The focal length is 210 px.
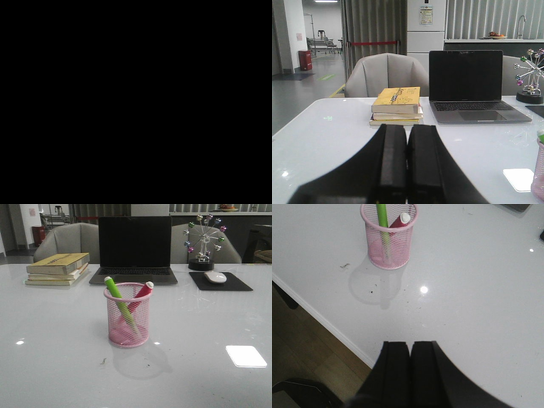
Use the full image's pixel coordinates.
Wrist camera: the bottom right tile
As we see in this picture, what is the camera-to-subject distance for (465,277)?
40.1 centimetres

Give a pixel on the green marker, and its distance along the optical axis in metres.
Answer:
[382,216], 0.345 metres

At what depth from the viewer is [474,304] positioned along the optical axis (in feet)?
1.23

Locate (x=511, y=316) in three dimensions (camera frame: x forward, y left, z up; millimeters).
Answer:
(369, -184, -27)

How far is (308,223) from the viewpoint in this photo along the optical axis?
0.44 meters

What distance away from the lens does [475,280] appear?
0.40 meters

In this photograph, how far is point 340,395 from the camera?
39.62 inches

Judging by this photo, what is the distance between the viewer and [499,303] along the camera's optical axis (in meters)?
0.38

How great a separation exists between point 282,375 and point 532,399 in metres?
1.09

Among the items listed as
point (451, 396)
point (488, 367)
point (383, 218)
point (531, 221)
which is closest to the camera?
point (451, 396)

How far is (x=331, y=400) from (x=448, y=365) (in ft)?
3.50

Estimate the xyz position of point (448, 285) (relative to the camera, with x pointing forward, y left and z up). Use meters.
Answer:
(0.390, -0.077, 0.029)

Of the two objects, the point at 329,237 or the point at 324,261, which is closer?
the point at 324,261

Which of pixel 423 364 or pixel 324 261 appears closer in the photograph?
pixel 423 364

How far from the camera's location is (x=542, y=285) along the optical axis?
1.334 feet

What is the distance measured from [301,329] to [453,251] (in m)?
1.01

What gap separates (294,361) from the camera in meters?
1.06

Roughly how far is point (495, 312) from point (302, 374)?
3.291 feet
